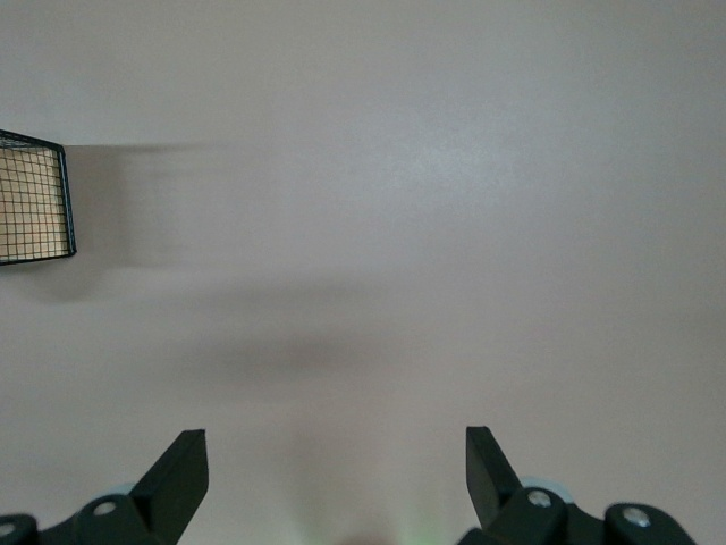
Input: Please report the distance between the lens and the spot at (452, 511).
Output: 67.9 centimeters.
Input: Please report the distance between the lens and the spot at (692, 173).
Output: 59.6 centimeters.
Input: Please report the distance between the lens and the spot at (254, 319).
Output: 64.6 centimeters.
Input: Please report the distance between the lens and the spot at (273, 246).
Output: 63.0 centimeters.
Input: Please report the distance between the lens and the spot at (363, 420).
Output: 66.3 centimeters.
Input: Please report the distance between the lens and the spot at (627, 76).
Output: 58.1 centimeters.
